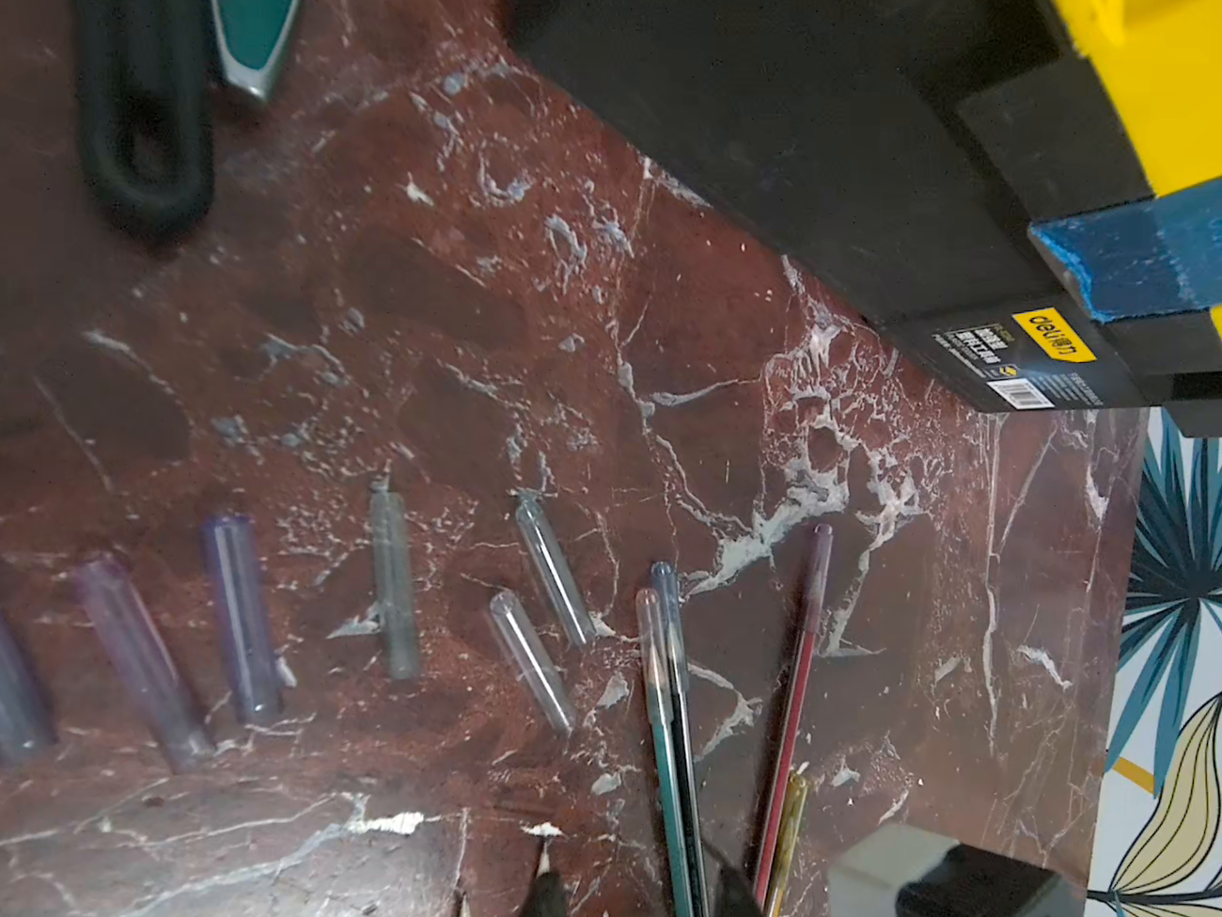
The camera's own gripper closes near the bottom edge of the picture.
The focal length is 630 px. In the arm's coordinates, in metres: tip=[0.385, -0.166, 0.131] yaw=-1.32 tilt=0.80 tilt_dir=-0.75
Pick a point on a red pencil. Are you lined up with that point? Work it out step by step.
Red pencil: pixel (823, 529)
Going straight down, the gripper lands at: (381, 707)
Offset right in the image ≈ 0.201 m
Offset up in the image ≈ 0.038 m
Image right, in the arm's axes = (cos(yaw), sin(yaw)) = (cos(-1.32), sin(-1.32)) = (0.248, -0.969)
Image up, in the arm's axes = (-sin(yaw), cos(yaw)) = (0.969, 0.248)
Move = offset right × image right + offset up × image up = 0.201 × (0.248, -0.969) + 0.038 × (0.969, 0.248) = (0.087, -0.185) m
Goal = tip + move = (0.385, -0.166) + (0.087, -0.185) = (0.472, -0.351) m
Length of the move = √(0.087² + (-0.185)²) = 0.204 m
Lined up (within 0.02 m)? 0.204 ≥ 0.02, so no
